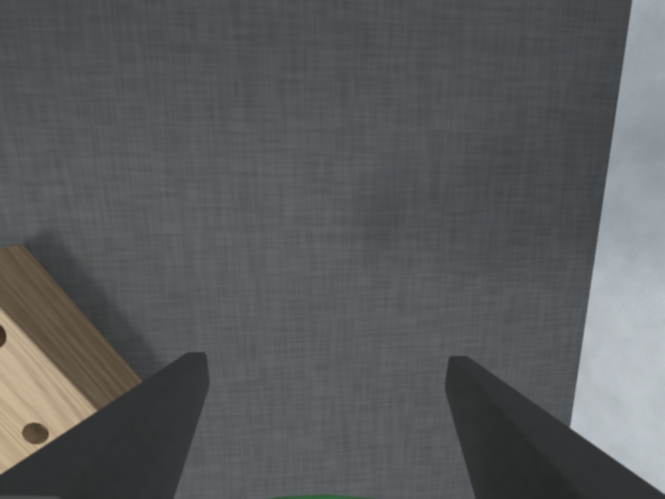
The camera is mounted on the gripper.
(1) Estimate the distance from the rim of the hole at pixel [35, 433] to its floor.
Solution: 0.9 centimeters
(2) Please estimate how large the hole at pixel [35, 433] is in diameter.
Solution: 1.3 centimeters
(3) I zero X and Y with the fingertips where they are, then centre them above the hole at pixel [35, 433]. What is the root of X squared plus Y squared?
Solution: 16.0 centimeters
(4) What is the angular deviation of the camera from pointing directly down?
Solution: 13°
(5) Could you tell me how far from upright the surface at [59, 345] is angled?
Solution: 0°
